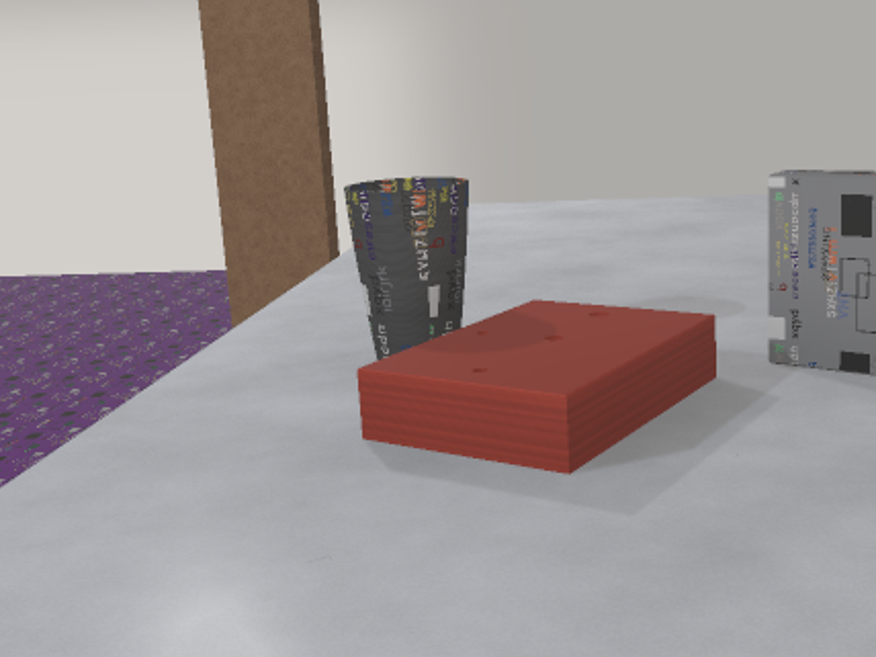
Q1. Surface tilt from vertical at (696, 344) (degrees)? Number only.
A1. 0

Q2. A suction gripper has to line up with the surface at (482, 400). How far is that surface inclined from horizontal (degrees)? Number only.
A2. 90

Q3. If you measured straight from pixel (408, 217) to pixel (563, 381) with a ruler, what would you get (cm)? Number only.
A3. 11

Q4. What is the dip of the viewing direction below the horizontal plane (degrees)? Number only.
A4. 13

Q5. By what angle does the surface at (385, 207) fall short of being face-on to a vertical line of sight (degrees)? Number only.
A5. 86

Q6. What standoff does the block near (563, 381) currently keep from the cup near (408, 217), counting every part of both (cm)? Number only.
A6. 2

